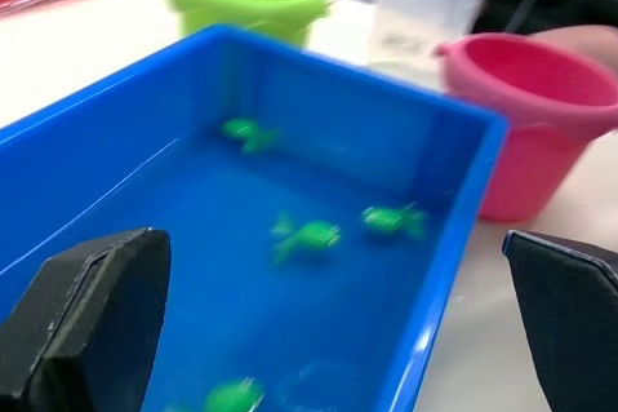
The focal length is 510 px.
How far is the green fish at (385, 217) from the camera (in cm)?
30.3
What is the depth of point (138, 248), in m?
0.08
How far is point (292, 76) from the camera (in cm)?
29.2
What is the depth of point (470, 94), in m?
0.28
